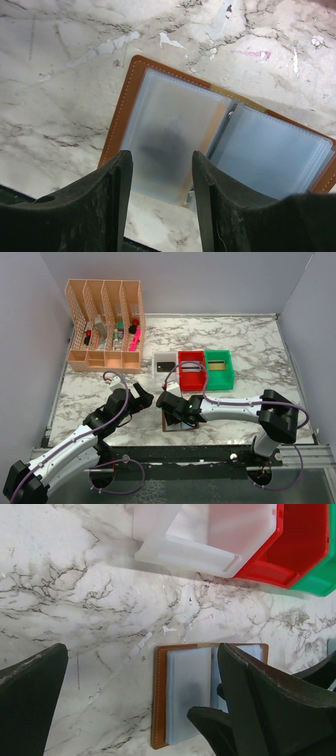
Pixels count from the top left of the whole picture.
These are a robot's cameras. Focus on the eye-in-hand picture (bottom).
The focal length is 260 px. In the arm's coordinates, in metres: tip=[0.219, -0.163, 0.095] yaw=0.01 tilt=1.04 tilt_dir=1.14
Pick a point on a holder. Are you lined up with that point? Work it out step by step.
Holder: pixel (188, 688)
Going straight down, the gripper lands at: (87, 640)
Gap right in the image ≈ 0.105 m
Gap up in the image ≈ -0.055 m
Image right, in the arm's axes = (cos(yaw), sin(yaw)) = (cos(0.01), sin(0.01)) = (1.000, 0.010)
Image up, in the arm's axes = (-sin(yaw), cos(yaw)) = (-0.010, 1.000)
Move = gap right × image right + gap up × image up = 0.105 × (1.000, 0.010) + (-0.055) × (-0.010, 1.000) = (0.106, -0.054) m
Target = tip + move = (0.219, -0.163) + (0.106, -0.054) = (0.325, -0.217) m
Distance to move = √(0.106² + (-0.054)²) = 0.119 m
Lined up (within 0.02 m)? 0.119 ≥ 0.02, so no
